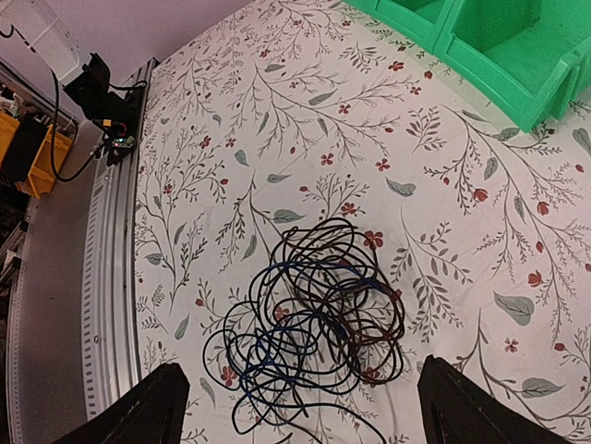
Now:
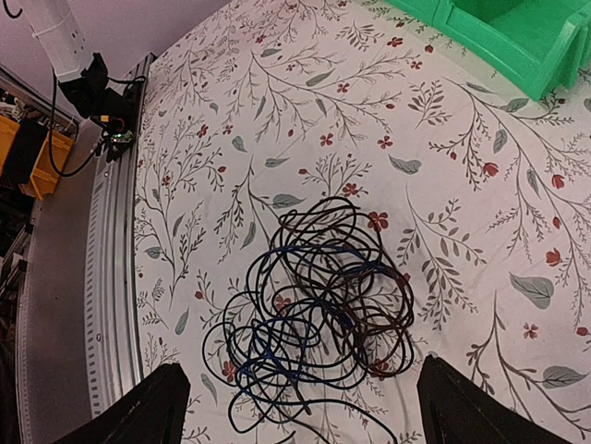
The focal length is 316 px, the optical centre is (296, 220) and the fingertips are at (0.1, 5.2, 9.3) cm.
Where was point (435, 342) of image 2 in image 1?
[423, 353]
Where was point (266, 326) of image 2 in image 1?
[266, 334]
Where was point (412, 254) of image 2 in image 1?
[404, 272]
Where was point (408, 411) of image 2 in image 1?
[397, 415]
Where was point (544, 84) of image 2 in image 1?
[535, 116]
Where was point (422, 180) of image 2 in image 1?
[416, 203]
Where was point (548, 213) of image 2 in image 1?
[531, 237]
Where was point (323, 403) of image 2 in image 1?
[318, 407]
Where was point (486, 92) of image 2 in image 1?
[480, 120]
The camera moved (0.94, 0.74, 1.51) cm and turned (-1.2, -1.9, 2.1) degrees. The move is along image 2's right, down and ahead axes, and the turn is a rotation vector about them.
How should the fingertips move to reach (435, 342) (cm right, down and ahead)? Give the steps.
Same point in image 1: (423, 353)
Lens distortion: too large to triangulate
Depth by eye: about 17.7 cm
Right of the camera: about 8.8 cm
Down from the camera: about 7.8 cm
From the fingertips = (right, down, depth) - fingertips = (8.8, 7.8, 17.7) - (0.1, 5.2, 9.3) = (8.7, 2.6, 8.4) cm
Between the fingers? no
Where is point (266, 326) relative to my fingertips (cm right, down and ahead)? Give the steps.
Same point in image 1: (266, 334)
Lens distortion: small
With the camera's turn undone = (266, 334) rotated by (1.2, 1.9, -2.1) degrees = (281, 327)
Parallax in x = 281 - 266 = 15 px
Pixels from centre = 281 - 296 = -15 px
Depth = (focal length * move right - pixels from centre * move ahead) / parallax = (316 * 0.94 - (-15) * 1.51) / 15 = (297.04 - (-22.65)) / 15 = 319.69 / 15 = 21.3 cm
Right of the camera: about -2.1 cm
Down from the camera: about 7.5 cm
From the fingertips = (right, down, depth) - fingertips = (-2.1, 7.5, 21.3) - (0.1, 5.2, 9.3) = (-2.2, 2.3, 12.0) cm
Between the fingers? no
